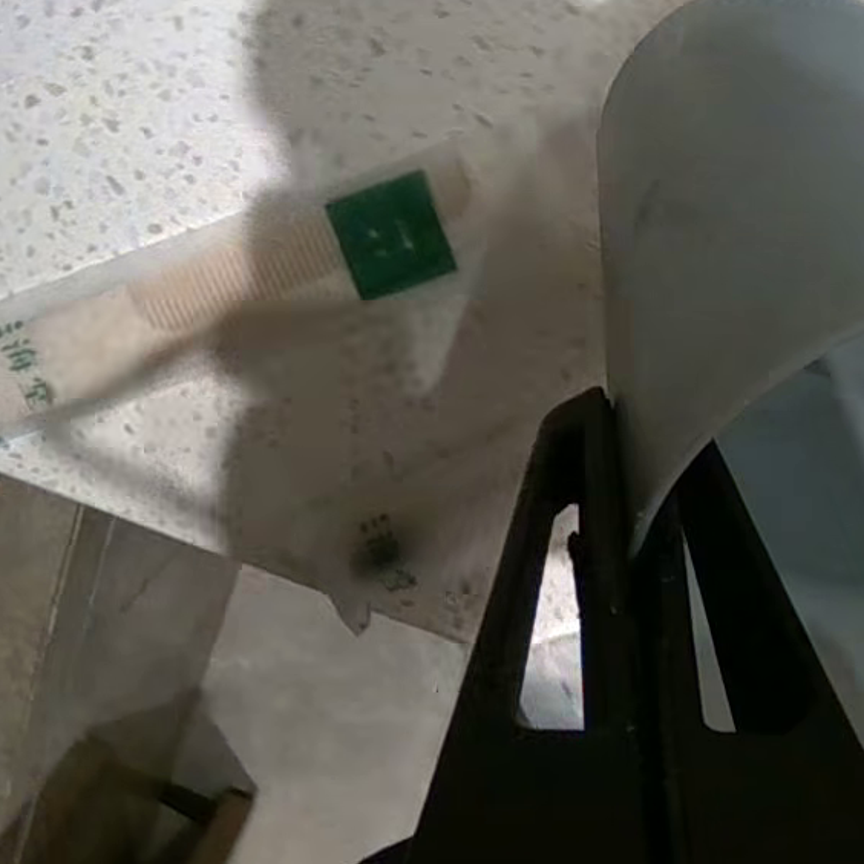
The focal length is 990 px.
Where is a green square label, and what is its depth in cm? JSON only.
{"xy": [389, 235], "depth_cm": 26.8}
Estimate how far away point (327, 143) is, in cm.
26.4
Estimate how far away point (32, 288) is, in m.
0.28
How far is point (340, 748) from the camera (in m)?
1.50
